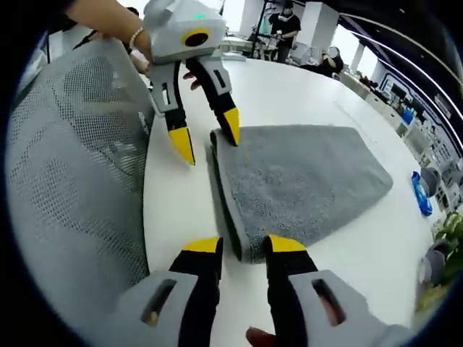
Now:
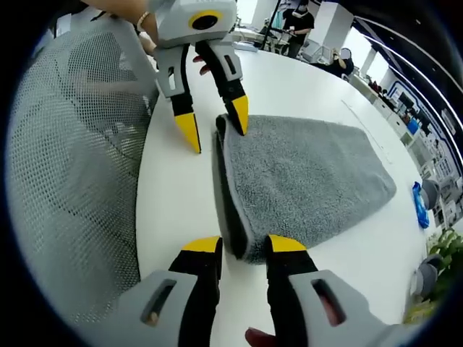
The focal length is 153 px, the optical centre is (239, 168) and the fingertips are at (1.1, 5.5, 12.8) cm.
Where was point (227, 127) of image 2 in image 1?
[220, 140]
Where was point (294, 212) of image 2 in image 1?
[289, 214]
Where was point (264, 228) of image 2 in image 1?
[264, 230]
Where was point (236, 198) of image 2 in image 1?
[233, 205]
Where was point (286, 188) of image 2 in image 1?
[280, 193]
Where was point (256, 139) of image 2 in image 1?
[249, 149]
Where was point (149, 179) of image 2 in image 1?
[152, 194]
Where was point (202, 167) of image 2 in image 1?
[200, 179]
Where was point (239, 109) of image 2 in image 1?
[231, 121]
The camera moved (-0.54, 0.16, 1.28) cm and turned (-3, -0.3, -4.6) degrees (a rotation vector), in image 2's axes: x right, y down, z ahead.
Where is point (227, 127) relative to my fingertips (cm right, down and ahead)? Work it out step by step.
Match in image 1: (220, 140)
Lens distortion: small
With the camera's turn undone = (220, 140) rotated by (3, 0.3, 4.6) degrees = (223, 130)
Shift in x = 223 − 227 = -4 px, too small to triangulate
Depth by eye ≈ 18.1 cm
Right of the camera ≈ -1.4 cm
Down from the camera ≈ -5.0 cm
Offset = (right, down, depth) − fingertips = (-1.4, -5.0, 18.1) − (1.1, 5.5, 12.8) = (-2.5, -10.5, 5.3) cm
Between the fingers? no
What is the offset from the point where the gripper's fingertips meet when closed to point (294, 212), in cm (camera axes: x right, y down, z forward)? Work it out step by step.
Match in image 1: (289, 214)
Lens distortion: small
With the camera's turn undone = (289, 214) rotated by (3, 0.3, 4.6) degrees = (286, 209)
Shift in x = 286 − 294 = -8 px, too small to triangulate
Depth by eye ≈ 14.2 cm
Right of the camera ≈ 5.5 cm
Down from the camera ≈ 4.3 cm
Offset = (right, down, depth) − fingertips = (5.5, 4.3, 14.2) − (1.1, 5.5, 12.8) = (4.4, -1.2, 1.4) cm
Between the fingers? maybe
